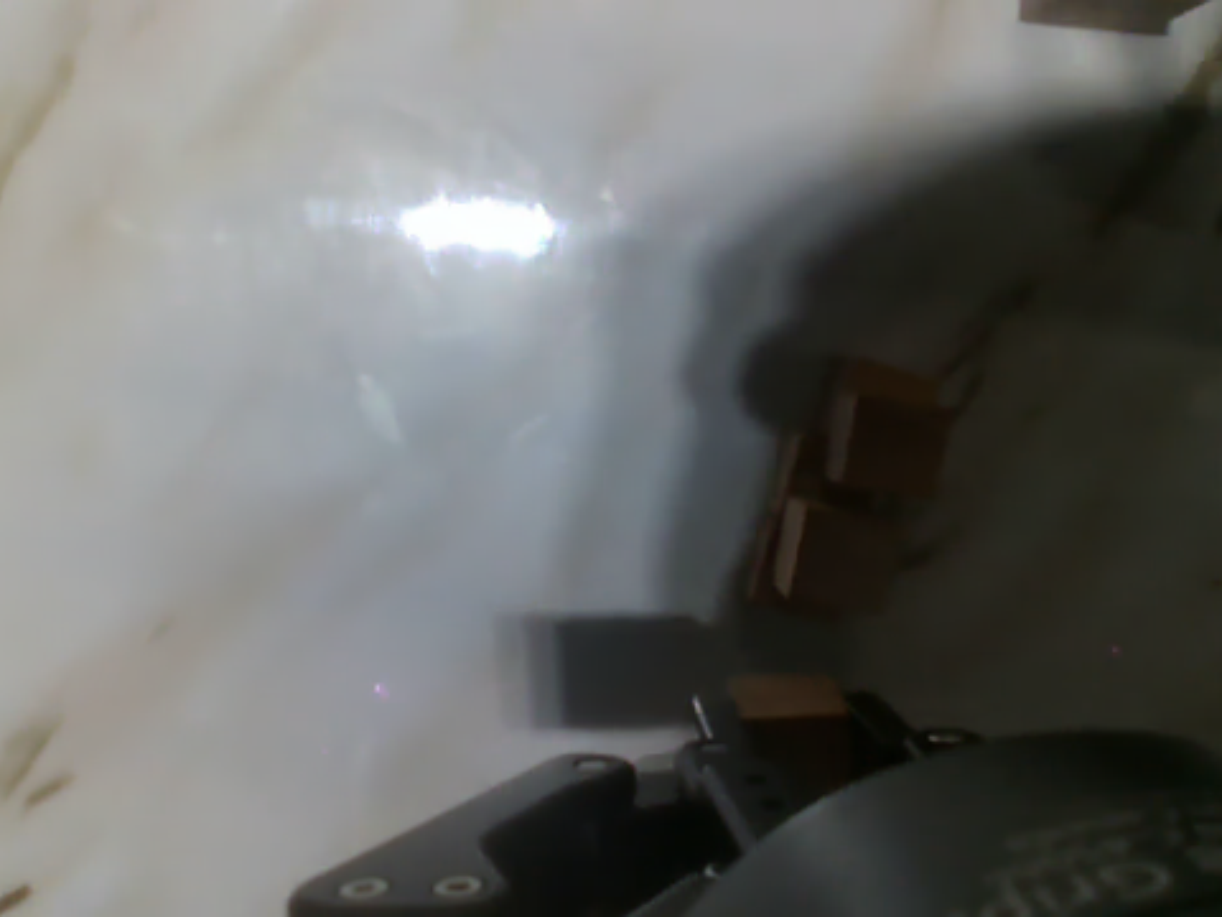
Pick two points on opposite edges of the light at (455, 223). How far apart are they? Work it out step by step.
Real span ≈ 3.7 cm
Edge pixels: (398, 219), (555, 232)
Span in pixels = √((555 − 398)² + (232 − 219)²) = 158 px
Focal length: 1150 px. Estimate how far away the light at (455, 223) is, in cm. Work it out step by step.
Distance = focal length × real span / span in pixels = 1150 × 3.7 / 158 = 26.9 cm
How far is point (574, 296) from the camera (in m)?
0.269
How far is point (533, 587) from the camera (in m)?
0.277
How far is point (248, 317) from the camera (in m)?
0.270
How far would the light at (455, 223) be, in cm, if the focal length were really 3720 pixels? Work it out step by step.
Distance = focal length × real span / span in pixels = 3720 × 3.7 / 158 = 87.1 cm
